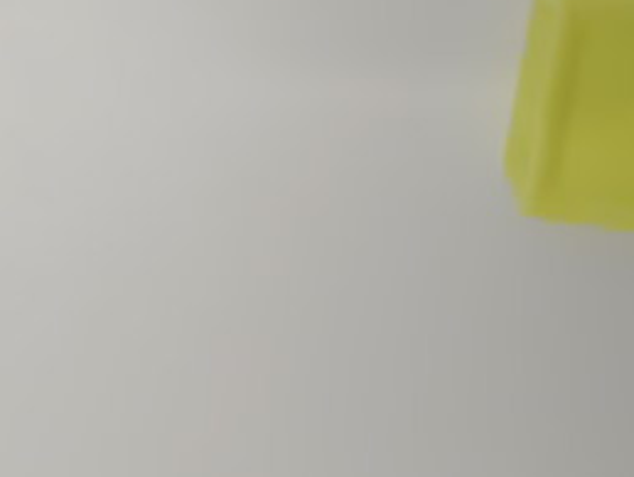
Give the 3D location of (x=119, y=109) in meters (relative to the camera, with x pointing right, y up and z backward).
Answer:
(-0.055, 0.036, -0.359)

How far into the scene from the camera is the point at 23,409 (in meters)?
0.382

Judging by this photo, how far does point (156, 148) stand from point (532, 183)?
0.374 feet

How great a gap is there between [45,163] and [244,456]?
0.105 meters

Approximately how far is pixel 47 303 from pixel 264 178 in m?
0.074

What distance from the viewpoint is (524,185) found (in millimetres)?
308

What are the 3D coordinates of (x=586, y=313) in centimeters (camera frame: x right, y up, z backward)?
(8.0, -2.2, -36.5)

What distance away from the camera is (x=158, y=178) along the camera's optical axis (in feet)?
1.190

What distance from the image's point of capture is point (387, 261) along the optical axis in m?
0.364

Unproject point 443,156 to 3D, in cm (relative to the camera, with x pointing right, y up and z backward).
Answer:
(3.6, 2.4, -35.6)

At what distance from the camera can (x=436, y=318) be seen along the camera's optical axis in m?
0.367

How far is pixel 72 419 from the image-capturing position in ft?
1.253

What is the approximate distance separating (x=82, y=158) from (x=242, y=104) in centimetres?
4.8

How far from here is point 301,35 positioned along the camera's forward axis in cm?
35.0

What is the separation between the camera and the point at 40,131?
1.187ft

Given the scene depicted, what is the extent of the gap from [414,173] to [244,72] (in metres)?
0.055

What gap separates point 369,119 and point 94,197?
3.23 inches

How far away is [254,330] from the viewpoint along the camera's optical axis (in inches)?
14.64
